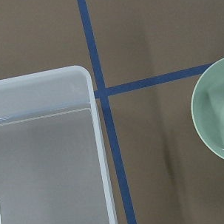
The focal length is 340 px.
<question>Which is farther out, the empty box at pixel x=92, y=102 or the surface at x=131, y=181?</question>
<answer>the surface at x=131, y=181</answer>
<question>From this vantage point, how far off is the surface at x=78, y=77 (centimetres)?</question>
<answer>33.2 cm</answer>
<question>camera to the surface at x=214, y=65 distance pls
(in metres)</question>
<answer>0.368 m</answer>
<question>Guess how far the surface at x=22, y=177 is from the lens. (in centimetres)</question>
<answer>40.3 cm</answer>
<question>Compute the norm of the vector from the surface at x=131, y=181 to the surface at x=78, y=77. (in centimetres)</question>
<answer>13.9 cm</answer>
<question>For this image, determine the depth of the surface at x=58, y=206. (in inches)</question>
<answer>15.4 in</answer>
